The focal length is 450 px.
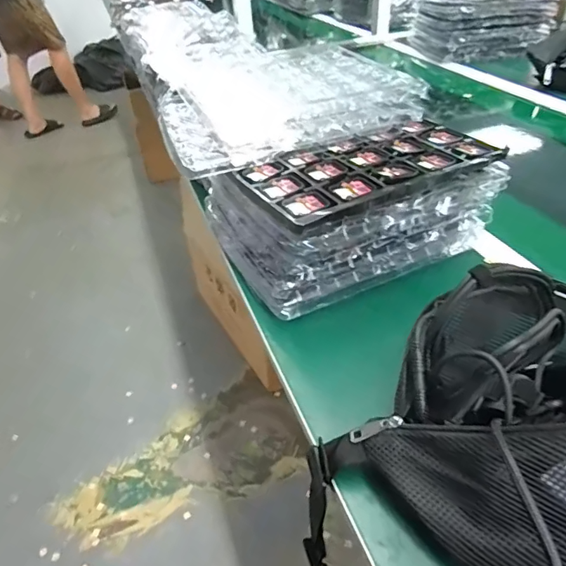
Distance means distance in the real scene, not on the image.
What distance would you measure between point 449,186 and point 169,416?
1033 mm

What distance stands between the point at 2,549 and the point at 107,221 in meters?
1.355

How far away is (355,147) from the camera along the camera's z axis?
0.562 meters

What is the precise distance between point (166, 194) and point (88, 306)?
2.365 feet

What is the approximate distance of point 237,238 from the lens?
571mm

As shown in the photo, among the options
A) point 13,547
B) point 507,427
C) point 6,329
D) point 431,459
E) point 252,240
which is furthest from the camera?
point 6,329

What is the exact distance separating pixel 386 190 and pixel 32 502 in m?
1.141

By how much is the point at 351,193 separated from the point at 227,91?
0.622 m

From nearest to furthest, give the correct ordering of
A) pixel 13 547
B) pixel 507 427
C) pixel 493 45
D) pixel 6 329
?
pixel 507 427
pixel 13 547
pixel 493 45
pixel 6 329

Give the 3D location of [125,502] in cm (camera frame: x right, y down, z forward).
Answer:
(-38.4, 53.4, 108.5)

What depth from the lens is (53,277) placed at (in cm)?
172.4

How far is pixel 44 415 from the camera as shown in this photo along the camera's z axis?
1267 mm

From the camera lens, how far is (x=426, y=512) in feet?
1.061

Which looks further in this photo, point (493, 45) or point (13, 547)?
point (493, 45)

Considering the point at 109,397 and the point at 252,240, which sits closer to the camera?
the point at 252,240

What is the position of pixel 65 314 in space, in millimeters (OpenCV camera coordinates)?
(-818, 118, 1681)

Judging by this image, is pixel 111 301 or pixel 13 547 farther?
pixel 111 301

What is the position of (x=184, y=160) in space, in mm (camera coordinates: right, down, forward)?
(-118, -146, 540)

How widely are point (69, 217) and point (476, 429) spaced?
2095 mm

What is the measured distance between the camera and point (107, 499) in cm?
108.8

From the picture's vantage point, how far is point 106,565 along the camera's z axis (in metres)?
0.979

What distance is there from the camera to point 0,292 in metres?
1.639

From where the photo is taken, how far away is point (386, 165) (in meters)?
0.517
